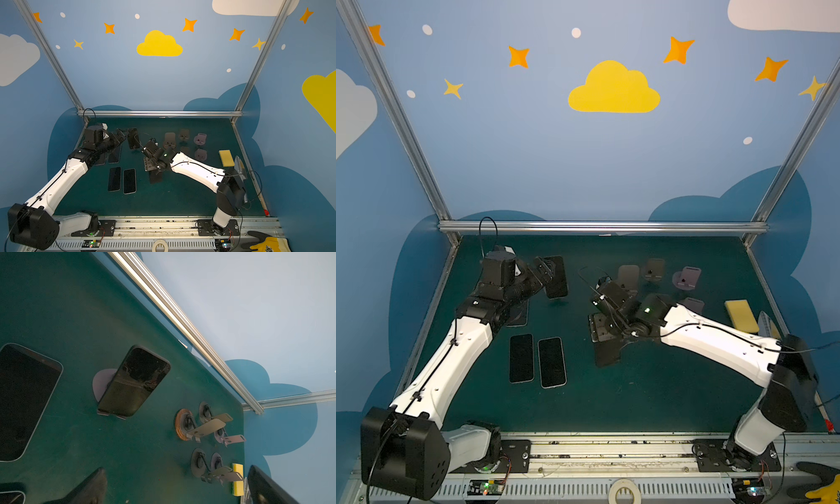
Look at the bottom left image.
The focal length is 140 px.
How far should the end effector advance along its axis to be level with the phone near column 134, row 382? 15.2 cm.
What lateral offset separates the phone near column 134, row 382 from the gripper's fingertips? 6.7 cm left.
